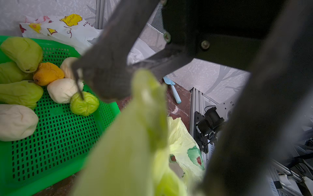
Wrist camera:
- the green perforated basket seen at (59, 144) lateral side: left
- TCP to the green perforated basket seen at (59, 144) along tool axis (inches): 5.4
